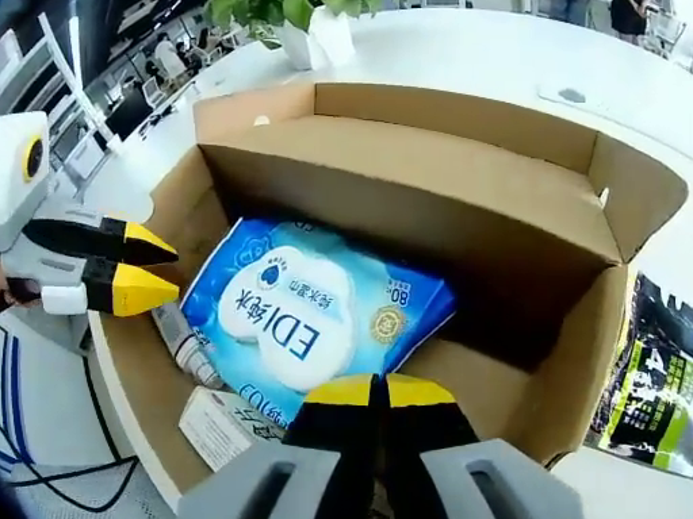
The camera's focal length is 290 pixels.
What depth does the camera see the wipes pack located at x=302, y=312 at?
Options: 5.8 in | 8.8 in
5.8 in
Farther one, the point at x=397, y=137 or the point at x=496, y=419?
Options: the point at x=397, y=137 | the point at x=496, y=419
the point at x=397, y=137
Is the distance from the camera to the point at x=233, y=81 greater than the distance to the point at x=280, y=396?
Options: Yes | No
Yes
In this image, which is closer: the point at x=364, y=180 or the point at x=255, y=72?
Options: the point at x=364, y=180 | the point at x=255, y=72
the point at x=364, y=180
How far does the point at x=275, y=296 lie from the point of view of this shot?
Options: 12.3 in | 6.4 in | 45.5 in | 23.6 in
6.4 in
Roughly how far is the wipes pack located at x=302, y=312 from the point at x=233, y=81 in the actual scene?
Options: 31.9 in | 18.1 in
31.9 in
